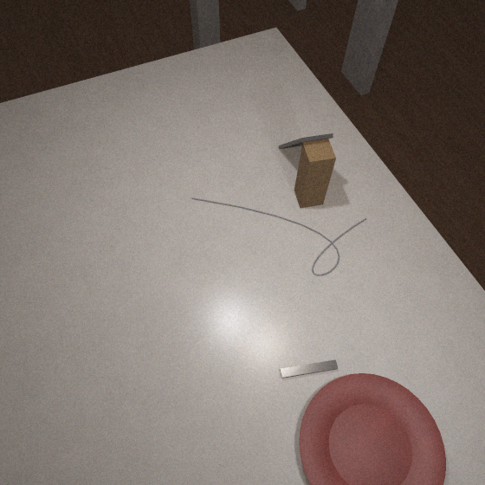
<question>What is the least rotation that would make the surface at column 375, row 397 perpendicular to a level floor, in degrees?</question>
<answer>74</answer>
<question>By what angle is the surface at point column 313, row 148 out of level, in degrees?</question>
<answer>0</answer>
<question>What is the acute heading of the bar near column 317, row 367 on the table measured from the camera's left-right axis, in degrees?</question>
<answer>9</answer>
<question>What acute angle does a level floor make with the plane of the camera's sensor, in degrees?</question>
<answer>31</answer>
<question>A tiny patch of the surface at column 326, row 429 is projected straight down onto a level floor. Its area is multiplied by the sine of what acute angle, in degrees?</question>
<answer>73</answer>
